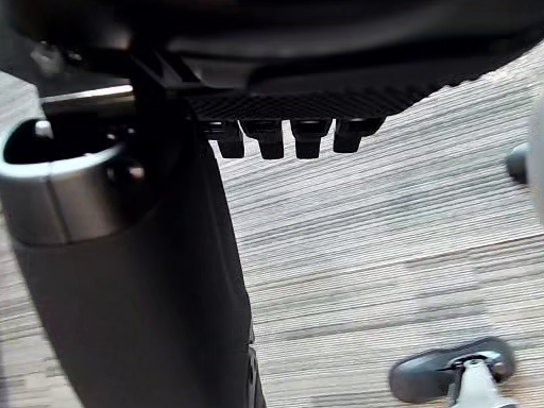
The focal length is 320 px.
1. Let me know the depth of point (452, 216). Round it. Answer in a sentence.
From where the picture was taken, point (452, 216) is about 51 centimeters away.
2. Please tell me whether point (66, 12) or point (483, 329) is farther from the camera. Answer in a sentence.
Checking point (66, 12) against point (483, 329), the farther from the camera turns out to be point (483, 329).
3. distance from camera to point (253, 359)? Round it. Tell me briefly.
Measured from the camera, point (253, 359) is 9 centimeters away.
4. How far back from the lens is point (511, 272)? Round it. Tell me briefly.
The scene depth at point (511, 272) is 48 centimeters.
5. From this vantage point, how far off is point (487, 85)? Round it. Answer in a sentence.
As far as I can tell, point (487, 85) is 50 centimeters from the camera.
6. Say the depth of point (430, 167). Round it. Tell me briefly.
The distance from the camera to point (430, 167) is 52 centimeters.
